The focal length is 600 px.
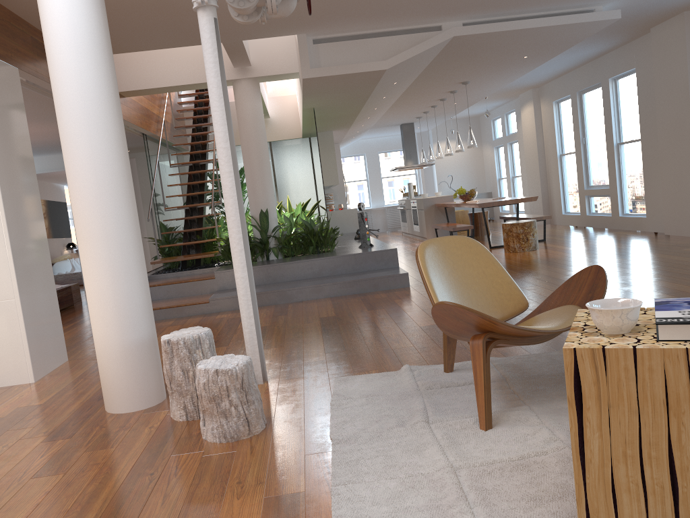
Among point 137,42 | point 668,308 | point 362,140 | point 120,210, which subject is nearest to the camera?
point 668,308

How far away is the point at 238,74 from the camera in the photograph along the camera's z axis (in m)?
7.15

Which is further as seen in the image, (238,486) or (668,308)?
(238,486)

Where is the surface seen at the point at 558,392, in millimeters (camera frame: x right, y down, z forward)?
(971, 607, 2711)

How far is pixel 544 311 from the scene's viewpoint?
2882mm

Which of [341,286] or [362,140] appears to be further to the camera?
[362,140]

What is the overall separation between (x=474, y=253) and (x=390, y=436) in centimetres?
111

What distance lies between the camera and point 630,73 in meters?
8.77

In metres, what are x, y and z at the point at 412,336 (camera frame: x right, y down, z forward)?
(0.47, 0.54, 4.12)

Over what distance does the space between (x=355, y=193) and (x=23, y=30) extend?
11911 millimetres

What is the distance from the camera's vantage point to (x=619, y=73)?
8871mm

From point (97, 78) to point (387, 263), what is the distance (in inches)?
169

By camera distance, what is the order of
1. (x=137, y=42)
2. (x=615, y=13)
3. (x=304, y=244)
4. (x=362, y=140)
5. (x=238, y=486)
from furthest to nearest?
(x=362, y=140) > (x=304, y=244) > (x=615, y=13) > (x=137, y=42) > (x=238, y=486)

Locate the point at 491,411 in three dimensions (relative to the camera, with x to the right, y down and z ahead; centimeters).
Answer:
(59, 62, 242)

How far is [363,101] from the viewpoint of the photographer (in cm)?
805

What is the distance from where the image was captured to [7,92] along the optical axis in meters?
4.29

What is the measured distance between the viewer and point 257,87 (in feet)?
23.9

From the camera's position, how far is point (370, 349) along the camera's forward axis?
3.93 m

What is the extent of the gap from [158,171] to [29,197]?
15.7ft

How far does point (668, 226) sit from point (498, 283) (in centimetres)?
607

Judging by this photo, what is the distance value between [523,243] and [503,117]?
680 cm

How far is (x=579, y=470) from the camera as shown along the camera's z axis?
165 cm

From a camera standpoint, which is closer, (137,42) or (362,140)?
(137,42)
